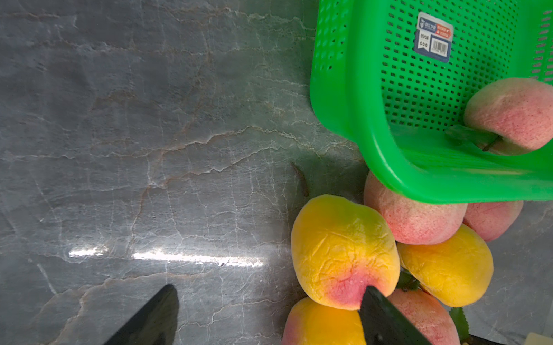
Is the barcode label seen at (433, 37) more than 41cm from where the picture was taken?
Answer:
No.
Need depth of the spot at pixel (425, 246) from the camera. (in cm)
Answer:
22cm.
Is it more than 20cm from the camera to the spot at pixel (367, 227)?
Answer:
No.
